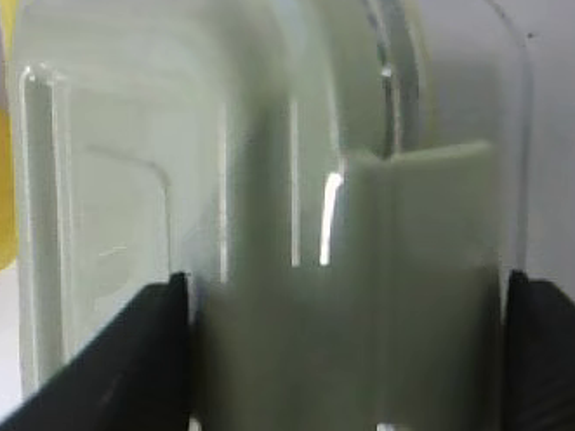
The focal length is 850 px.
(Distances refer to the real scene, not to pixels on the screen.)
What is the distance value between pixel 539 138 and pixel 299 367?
68mm

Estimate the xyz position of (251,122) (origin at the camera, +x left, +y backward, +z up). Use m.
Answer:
(0.004, -0.099, 0.011)

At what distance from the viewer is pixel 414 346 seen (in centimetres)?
10.0

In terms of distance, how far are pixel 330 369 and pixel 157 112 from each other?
0.04 meters

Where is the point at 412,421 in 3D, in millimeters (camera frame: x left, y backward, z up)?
(-15, -102, -24)

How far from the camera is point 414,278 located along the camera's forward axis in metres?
0.10

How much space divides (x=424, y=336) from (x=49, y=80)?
0.08 meters

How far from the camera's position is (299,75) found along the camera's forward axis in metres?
0.10

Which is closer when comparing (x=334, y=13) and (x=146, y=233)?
(x=334, y=13)

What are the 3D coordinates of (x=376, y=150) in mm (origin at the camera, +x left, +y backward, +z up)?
(-10, -95, 7)

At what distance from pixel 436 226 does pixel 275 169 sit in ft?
0.07

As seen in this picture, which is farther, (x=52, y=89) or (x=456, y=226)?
(x=52, y=89)

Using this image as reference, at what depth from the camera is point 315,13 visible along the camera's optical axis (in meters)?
0.10

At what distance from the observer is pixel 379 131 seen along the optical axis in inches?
3.78

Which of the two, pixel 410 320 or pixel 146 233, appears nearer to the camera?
pixel 410 320

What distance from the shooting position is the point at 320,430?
0.333 feet

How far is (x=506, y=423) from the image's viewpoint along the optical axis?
0.12 meters

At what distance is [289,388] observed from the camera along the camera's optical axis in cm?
10.2

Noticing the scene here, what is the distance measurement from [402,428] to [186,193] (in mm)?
40

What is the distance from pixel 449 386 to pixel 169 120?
4.9cm

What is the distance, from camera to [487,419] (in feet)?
0.37
